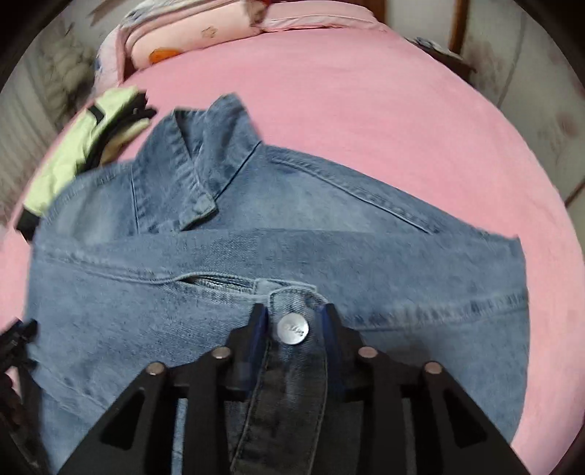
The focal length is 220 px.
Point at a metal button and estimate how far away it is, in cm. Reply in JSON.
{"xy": [293, 327], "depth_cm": 11.1}
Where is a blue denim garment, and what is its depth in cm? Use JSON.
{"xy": [289, 231], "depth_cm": 14.0}
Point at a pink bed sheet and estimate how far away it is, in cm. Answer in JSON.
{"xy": [362, 101], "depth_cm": 24.7}
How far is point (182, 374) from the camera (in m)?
0.064
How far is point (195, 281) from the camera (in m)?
0.123
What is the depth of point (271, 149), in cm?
18.1
